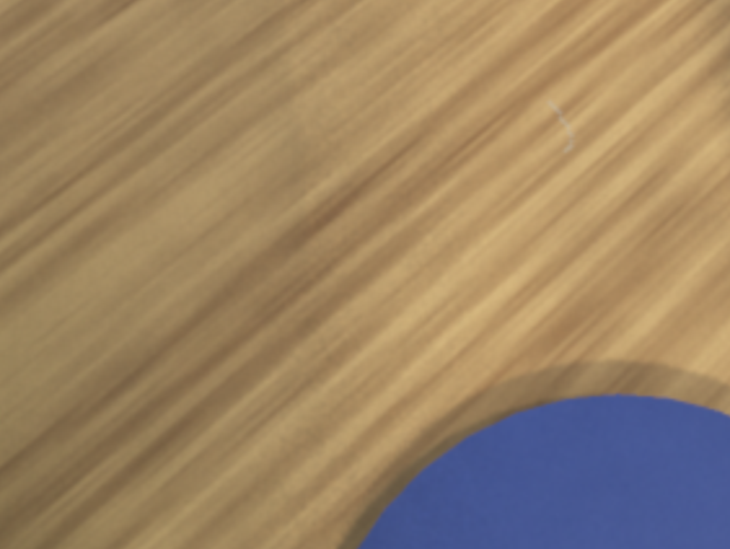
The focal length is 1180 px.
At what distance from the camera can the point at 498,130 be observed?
0.20 meters

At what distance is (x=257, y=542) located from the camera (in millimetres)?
178

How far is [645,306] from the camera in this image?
0.19 meters

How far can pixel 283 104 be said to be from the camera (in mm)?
199
